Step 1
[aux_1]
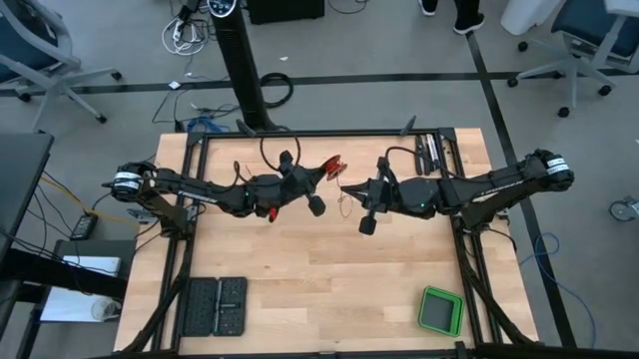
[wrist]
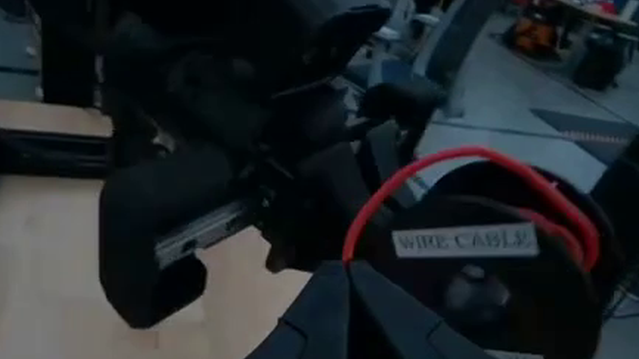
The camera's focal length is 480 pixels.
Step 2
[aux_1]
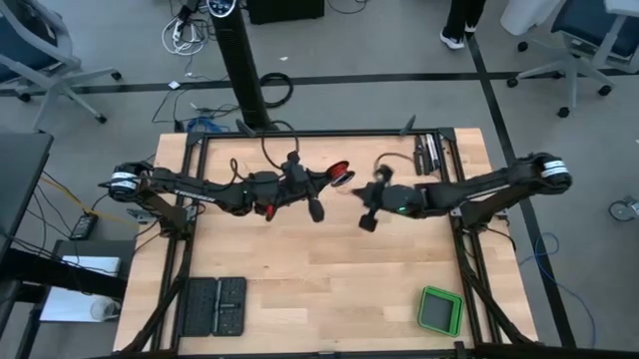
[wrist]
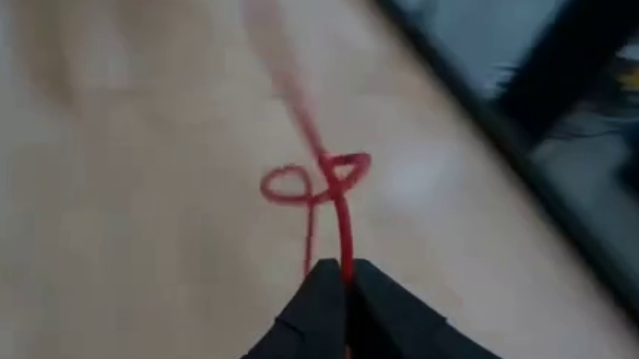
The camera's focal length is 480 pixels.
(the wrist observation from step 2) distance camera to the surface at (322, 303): 80 millimeters
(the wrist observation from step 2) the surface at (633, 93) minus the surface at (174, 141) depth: 1880 millimeters
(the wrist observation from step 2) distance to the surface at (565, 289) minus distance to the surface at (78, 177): 63 millimeters
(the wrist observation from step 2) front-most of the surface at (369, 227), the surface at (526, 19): The surface at (369, 227)
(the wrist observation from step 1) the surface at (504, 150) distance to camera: 3448 millimeters
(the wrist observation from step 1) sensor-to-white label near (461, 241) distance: 142 millimeters
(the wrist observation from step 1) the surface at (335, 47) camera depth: 197 millimeters
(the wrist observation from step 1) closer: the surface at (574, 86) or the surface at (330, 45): The surface at (330, 45)
